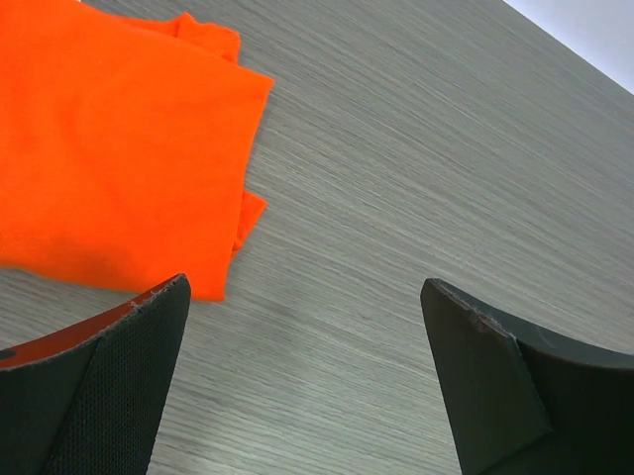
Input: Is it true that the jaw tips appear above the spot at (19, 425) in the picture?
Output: Yes.
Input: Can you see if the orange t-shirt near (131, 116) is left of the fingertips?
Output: Yes
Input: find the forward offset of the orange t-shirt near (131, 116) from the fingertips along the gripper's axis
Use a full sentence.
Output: In the pointing direction, the distance still to close between the jaws and the orange t-shirt near (131, 116) is 0.129 m.
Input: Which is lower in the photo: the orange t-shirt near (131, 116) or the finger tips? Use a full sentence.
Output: The finger tips are lower in the photo.
